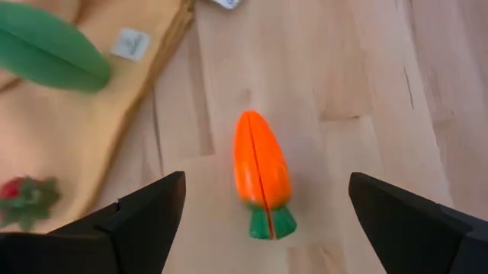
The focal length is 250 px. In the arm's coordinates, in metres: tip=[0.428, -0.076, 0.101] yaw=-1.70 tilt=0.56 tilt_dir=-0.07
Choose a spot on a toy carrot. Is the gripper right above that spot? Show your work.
Toy carrot: at (260, 171)
Going straight down, the gripper lands at: (265, 186)
Error right in the image: about -0.003 m
Error up in the image: about 0.009 m
Image right, in the arm's axes = (cos(yaw), sin(yaw)) = (cos(-1.70), sin(-1.70)) = (-0.129, -0.992)
Image up, in the arm's axes = (-sin(yaw), cos(yaw)) = (0.992, -0.129)
Move = error right * image right + error up * image up = -0.003 * (-0.129, -0.992) + 0.009 * (0.992, -0.129) = (0.009, 0.002) m
Goal = tip + move = (0.428, -0.076) + (0.009, 0.002) = (0.437, -0.074) m
Distance to move = sqrt(0.009^2 + 0.002^2) = 0.009 m
Lined up (within 0.02 m)? 0.009 < 0.02, so yes
